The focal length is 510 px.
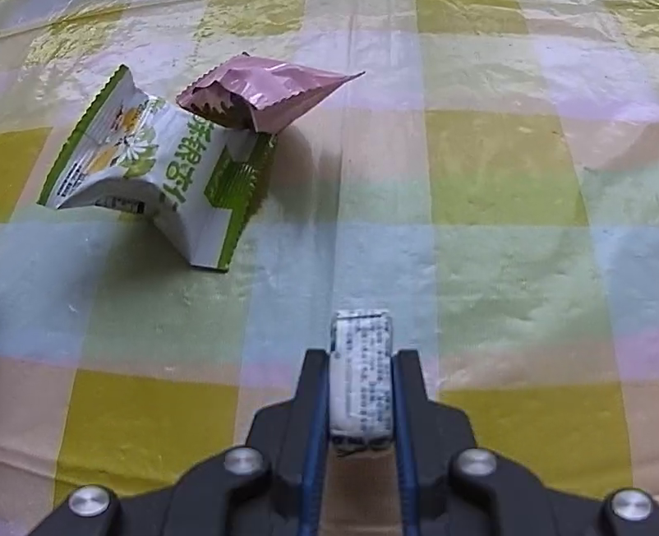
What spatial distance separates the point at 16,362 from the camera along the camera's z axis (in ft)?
0.488

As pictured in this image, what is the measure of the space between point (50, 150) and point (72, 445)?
0.134 meters

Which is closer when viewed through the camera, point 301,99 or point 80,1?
point 301,99

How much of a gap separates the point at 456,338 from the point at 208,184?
3.63 inches

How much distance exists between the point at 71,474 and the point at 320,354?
8.8 centimetres

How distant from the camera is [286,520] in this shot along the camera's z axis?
0.074 meters

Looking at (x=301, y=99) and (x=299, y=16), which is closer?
(x=301, y=99)

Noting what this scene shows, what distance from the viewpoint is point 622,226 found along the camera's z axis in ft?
0.511

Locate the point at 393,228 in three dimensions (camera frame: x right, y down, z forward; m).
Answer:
(0.021, -0.013, 0.163)

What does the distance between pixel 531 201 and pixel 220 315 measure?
0.361 feet

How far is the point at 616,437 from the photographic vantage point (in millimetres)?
121

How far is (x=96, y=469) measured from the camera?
13.0 centimetres

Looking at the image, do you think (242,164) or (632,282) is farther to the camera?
(242,164)

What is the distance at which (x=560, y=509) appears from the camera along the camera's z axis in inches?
2.78

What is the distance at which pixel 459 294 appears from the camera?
0.489 feet

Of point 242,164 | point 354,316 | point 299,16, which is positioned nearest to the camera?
point 354,316

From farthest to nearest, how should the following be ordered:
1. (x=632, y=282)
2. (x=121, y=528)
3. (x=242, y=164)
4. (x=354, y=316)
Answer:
1. (x=242, y=164)
2. (x=632, y=282)
3. (x=354, y=316)
4. (x=121, y=528)

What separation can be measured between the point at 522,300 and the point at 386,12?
0.163 metres

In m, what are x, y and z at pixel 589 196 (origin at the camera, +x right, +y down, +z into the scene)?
(0.093, -0.025, 0.163)

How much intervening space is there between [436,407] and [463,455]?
0.058ft

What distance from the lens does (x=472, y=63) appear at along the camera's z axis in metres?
0.204

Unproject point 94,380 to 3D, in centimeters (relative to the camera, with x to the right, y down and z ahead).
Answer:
(-7.4, 3.6, 14.4)

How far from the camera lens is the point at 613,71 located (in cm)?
19.7
